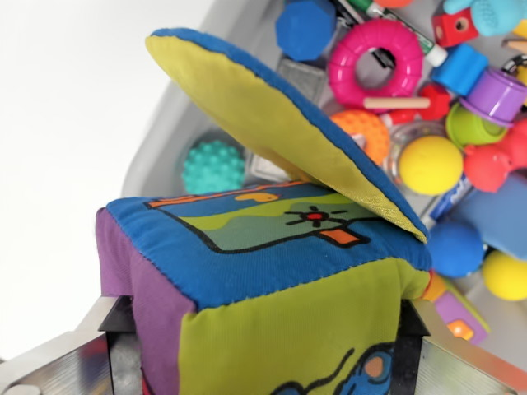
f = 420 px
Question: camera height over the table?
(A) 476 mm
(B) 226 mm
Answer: (A) 476 mm

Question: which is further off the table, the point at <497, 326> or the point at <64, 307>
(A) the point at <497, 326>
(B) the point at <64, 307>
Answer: (A) the point at <497, 326>

